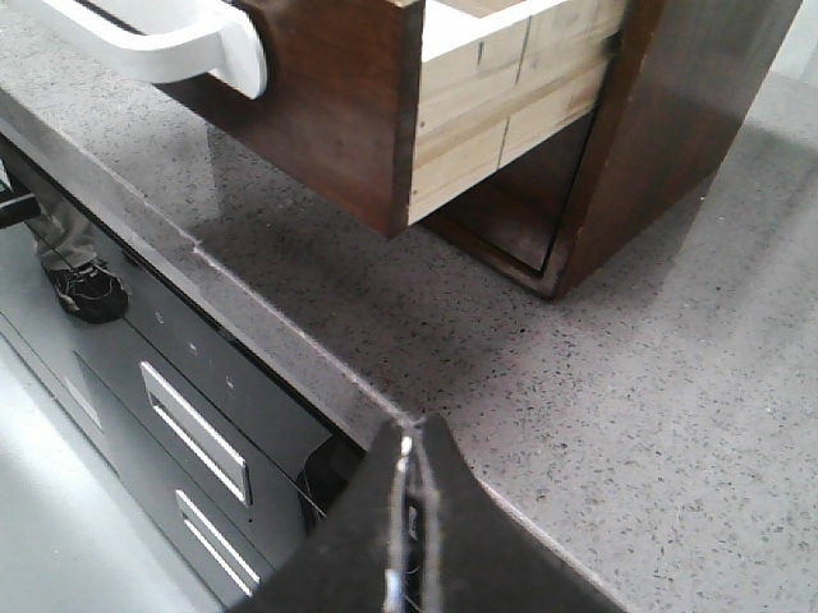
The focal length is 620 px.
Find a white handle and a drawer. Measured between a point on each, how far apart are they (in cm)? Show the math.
White handle: at (220, 45), depth ~ 21.1 cm
Drawer: at (393, 105), depth ~ 17.9 cm
Offset in the image plane ~ 6.6 cm
Depth offset = 21.1 - 17.9 = 3.2 cm
Distance = sqrt(offset in the image plane**2 + depth offset**2) = sqrt(6.6**2 + 3.2**2) = 7.3 cm
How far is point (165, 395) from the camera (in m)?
0.63
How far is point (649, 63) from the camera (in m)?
0.27
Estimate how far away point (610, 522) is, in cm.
26.5
